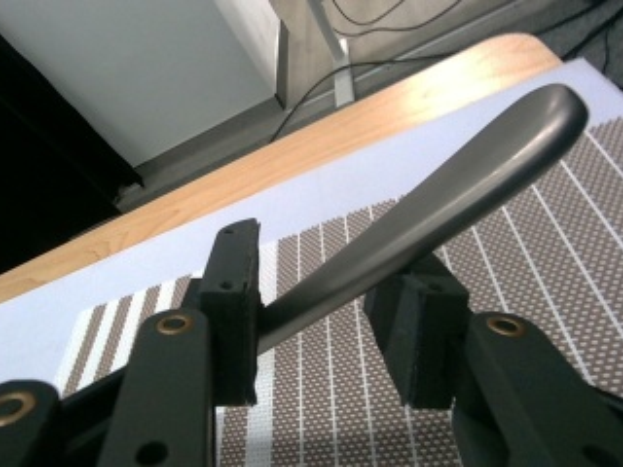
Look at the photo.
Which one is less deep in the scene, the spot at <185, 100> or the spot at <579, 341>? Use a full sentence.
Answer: Between the spot at <185, 100> and the spot at <579, 341>, the one that comes first in depth is the spot at <579, 341>.
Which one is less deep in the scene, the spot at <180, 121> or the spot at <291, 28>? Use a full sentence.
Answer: Between the spot at <180, 121> and the spot at <291, 28>, the one that comes first in depth is the spot at <180, 121>.
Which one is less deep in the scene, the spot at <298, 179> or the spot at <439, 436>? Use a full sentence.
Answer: Between the spot at <298, 179> and the spot at <439, 436>, the one that comes first in depth is the spot at <439, 436>.
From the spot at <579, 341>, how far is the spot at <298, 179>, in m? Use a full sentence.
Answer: In the real scene, the spot at <579, 341> and the spot at <298, 179> are separated by 0.16 m, point to point.
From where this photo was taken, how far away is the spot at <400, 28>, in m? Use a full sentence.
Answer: The estimated depth of the spot at <400, 28> from the camera is 1.66 m.
